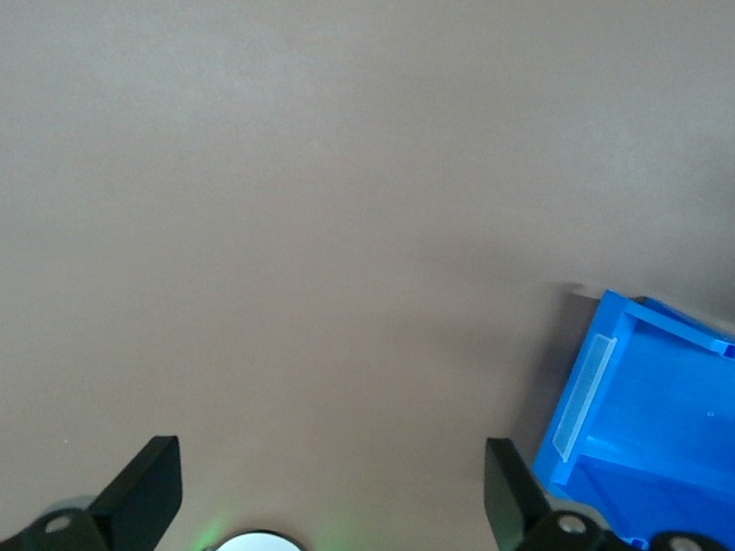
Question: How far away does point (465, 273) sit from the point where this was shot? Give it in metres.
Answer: 0.623 metres

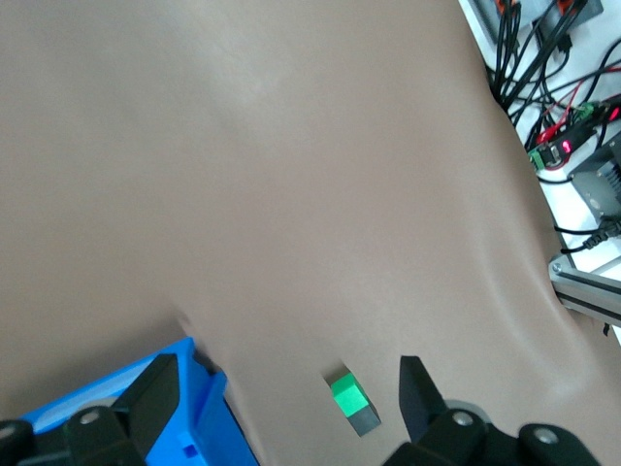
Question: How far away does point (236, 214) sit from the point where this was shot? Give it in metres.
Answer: 0.496 metres

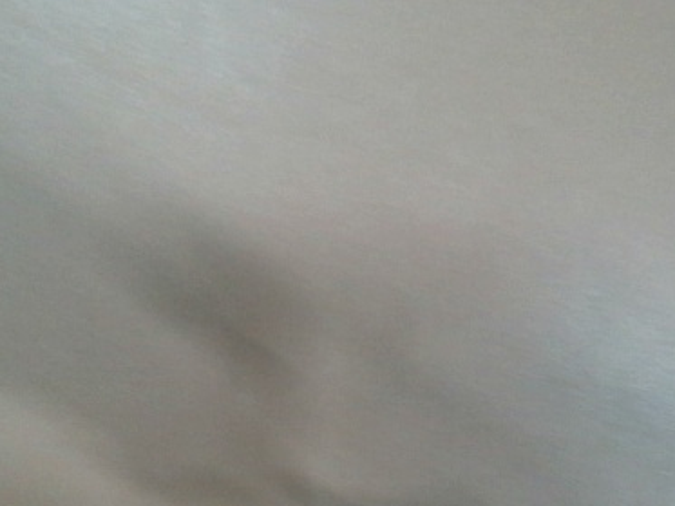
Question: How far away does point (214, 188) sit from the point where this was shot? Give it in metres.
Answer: 0.188 metres

